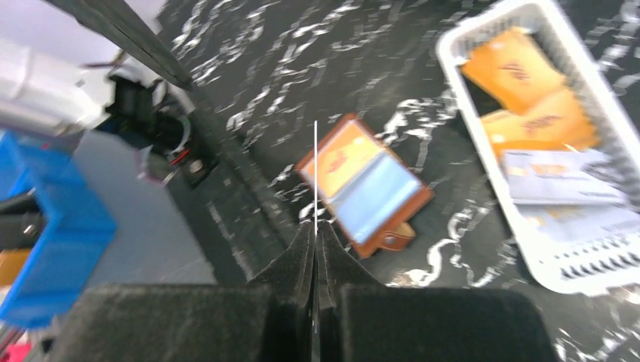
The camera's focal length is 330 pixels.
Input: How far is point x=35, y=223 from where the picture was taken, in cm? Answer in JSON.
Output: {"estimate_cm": 57.2}
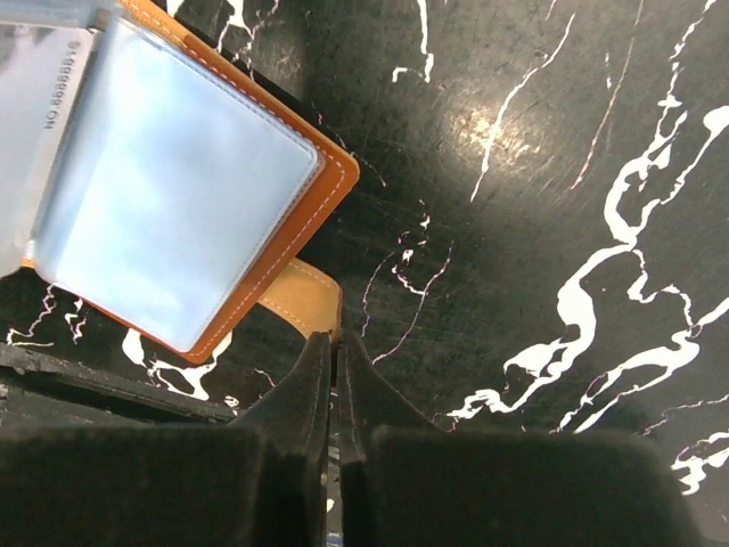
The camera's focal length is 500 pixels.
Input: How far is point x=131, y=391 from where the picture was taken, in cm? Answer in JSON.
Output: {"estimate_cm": 21.4}
